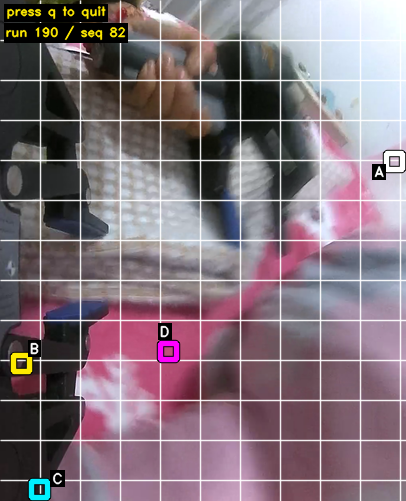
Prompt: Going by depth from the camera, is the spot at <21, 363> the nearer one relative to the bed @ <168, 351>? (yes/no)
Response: yes

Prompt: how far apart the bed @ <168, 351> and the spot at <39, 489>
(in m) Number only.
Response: 0.175

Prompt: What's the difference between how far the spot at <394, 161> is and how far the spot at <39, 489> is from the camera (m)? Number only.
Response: 1.057

